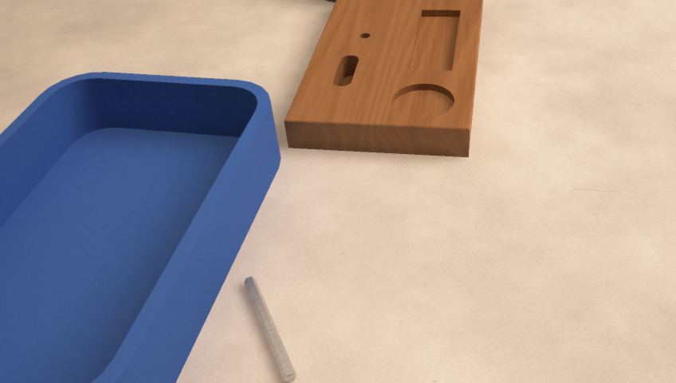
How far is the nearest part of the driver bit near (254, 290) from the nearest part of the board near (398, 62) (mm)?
Approx. 88 mm

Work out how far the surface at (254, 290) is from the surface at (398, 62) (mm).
Approx. 158 mm

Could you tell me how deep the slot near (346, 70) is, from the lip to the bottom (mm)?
Approx. 13 mm

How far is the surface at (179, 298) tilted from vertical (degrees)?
Approx. 0 deg

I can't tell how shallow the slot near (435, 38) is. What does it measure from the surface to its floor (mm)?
Approx. 4 mm

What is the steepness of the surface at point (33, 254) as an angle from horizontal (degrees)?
Approx. 0 deg

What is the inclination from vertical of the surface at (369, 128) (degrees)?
Approx. 2 deg

